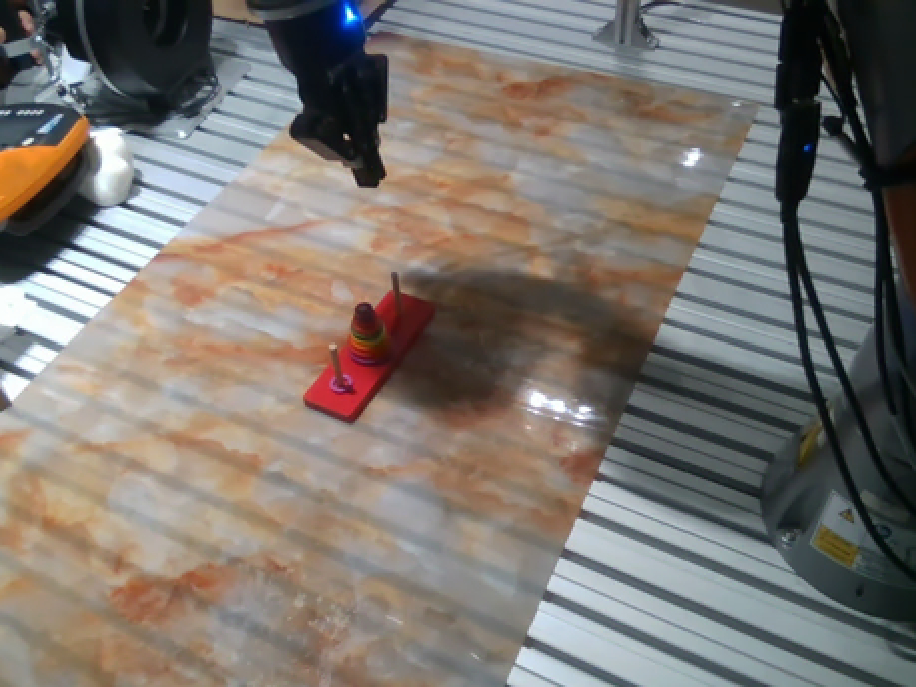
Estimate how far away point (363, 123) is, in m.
0.823
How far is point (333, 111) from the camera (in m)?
0.765
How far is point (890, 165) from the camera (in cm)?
51.0
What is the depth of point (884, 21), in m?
0.480
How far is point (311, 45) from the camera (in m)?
0.718
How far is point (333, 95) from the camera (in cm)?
76.0
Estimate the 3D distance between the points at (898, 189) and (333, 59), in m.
0.437
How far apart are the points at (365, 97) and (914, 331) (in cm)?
48.2
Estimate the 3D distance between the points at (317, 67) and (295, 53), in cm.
2.0
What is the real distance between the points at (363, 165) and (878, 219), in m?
0.448
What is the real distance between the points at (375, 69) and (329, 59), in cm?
8.8
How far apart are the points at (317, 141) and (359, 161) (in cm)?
6.4
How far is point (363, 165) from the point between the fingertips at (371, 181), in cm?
3.0
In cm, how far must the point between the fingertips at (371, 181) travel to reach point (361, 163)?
3.2
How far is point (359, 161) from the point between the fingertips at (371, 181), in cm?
3.6
